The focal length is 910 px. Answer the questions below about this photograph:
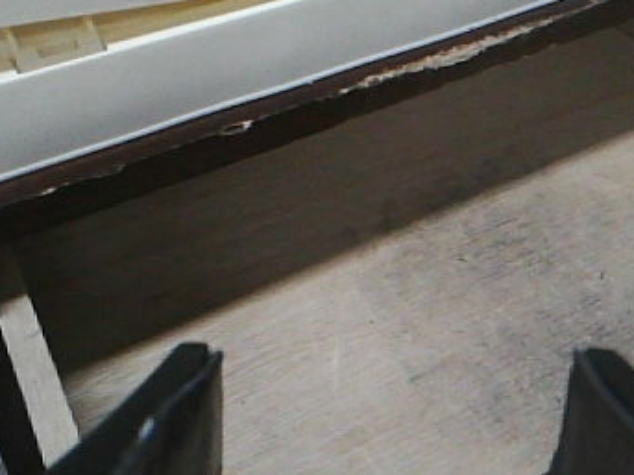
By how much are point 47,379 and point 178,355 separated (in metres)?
0.147

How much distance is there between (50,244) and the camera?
351mm

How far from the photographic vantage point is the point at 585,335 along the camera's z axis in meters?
0.307

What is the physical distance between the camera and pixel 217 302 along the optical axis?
0.327m

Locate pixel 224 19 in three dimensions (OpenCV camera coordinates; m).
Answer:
(-0.025, -0.059, 0.244)

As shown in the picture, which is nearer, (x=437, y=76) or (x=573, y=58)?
(x=437, y=76)

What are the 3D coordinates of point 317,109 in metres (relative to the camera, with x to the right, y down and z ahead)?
(0.000, -0.037, 0.265)

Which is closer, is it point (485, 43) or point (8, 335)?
point (8, 335)

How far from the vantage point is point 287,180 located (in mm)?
373

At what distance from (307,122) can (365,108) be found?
0.064ft

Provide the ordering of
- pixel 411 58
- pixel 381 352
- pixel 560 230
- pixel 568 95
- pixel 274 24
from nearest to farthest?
pixel 274 24, pixel 411 58, pixel 381 352, pixel 560 230, pixel 568 95

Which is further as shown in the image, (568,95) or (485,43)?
(568,95)

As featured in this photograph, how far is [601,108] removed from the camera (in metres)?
0.397

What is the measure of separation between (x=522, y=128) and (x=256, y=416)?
0.178m

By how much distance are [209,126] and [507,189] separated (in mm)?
150

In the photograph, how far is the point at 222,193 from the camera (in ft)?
1.209

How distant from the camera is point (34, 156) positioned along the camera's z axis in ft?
0.790

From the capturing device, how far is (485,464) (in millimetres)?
276

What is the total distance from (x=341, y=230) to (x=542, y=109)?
0.386 ft

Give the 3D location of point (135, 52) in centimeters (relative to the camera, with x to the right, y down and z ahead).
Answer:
(-4.7, -4.8, 23.7)

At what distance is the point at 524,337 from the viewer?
308 mm

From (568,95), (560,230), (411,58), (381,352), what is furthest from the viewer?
(568,95)

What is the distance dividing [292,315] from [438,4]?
118 millimetres
